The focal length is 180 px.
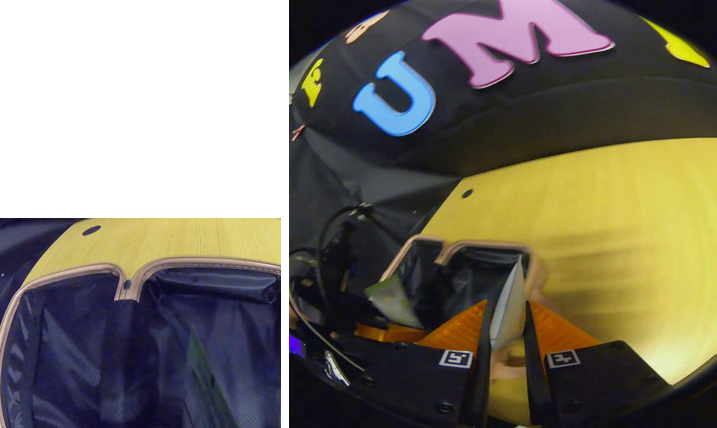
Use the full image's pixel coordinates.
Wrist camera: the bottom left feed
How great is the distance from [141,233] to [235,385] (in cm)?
41.2

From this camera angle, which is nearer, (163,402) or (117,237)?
(163,402)

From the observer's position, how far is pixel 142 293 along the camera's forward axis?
212 mm

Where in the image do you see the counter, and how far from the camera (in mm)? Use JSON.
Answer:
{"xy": [206, 232], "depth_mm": 345}

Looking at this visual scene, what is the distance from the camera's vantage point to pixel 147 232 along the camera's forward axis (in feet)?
1.257

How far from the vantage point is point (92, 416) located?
6.74 inches

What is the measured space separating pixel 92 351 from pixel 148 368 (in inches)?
2.73

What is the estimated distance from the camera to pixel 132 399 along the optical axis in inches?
6.31

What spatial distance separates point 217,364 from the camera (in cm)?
19.9

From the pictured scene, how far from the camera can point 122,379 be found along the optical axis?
0.523 ft

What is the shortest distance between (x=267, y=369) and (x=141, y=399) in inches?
6.45

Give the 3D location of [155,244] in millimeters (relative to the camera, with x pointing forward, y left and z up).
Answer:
(354, -16, 194)

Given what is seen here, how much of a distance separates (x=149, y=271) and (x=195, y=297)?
0.255 feet

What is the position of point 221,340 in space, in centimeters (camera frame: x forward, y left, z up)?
(21.0, -10.4, -2.5)

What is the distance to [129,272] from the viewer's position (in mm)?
329

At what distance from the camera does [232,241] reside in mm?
317

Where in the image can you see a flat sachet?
[212,414]

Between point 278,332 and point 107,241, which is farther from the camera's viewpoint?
point 107,241

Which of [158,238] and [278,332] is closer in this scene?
[278,332]
